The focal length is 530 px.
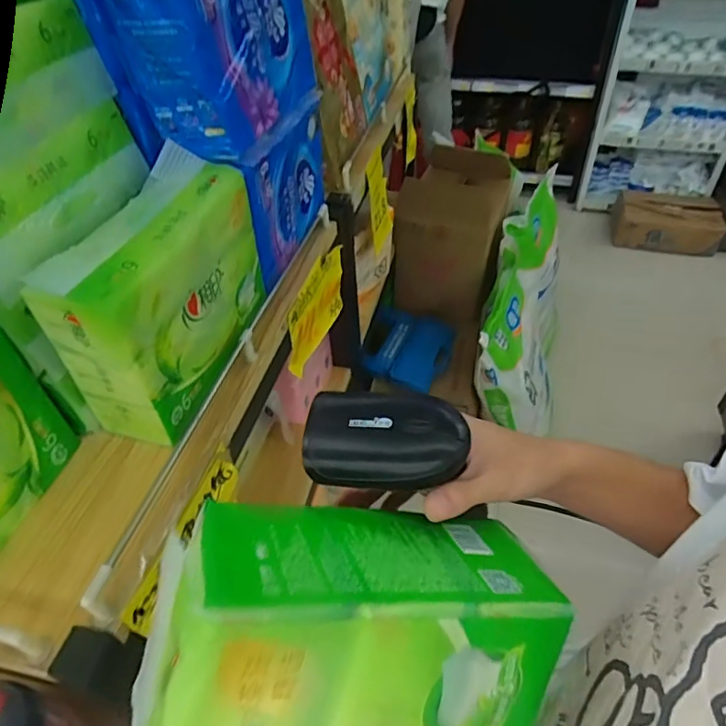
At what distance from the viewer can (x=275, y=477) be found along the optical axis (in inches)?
40.43

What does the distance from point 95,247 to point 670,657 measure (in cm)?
56.7

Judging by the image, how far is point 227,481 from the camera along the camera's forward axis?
62.9cm

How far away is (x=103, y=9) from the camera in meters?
0.56

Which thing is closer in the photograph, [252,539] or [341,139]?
[252,539]

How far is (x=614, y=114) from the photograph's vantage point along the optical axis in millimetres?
2301

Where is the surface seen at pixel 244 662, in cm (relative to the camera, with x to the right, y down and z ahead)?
(-5.1, 13.0, 22.7)

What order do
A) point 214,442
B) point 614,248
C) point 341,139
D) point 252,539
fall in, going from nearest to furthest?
1. point 252,539
2. point 214,442
3. point 341,139
4. point 614,248

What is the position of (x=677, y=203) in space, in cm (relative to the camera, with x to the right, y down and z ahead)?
(131.7, -66.7, 217.4)

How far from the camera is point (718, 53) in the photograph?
2.05 meters

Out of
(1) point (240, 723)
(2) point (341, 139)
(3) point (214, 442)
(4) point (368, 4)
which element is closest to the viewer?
(1) point (240, 723)

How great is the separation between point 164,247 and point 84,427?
239mm

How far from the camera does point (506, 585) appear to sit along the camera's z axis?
0.29m

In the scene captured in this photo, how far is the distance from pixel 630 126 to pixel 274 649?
266.3 centimetres

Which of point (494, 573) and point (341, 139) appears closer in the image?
point (494, 573)

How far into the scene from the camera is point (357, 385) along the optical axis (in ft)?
4.22

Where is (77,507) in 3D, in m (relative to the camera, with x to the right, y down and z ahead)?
(-0.300, 0.153, 0.568)

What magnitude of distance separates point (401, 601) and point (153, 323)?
0.39 metres

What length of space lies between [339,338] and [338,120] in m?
0.44

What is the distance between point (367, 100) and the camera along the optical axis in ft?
3.66

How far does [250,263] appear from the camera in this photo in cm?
70.1

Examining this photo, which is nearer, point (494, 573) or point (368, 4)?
point (494, 573)

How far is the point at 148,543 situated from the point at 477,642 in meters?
0.38
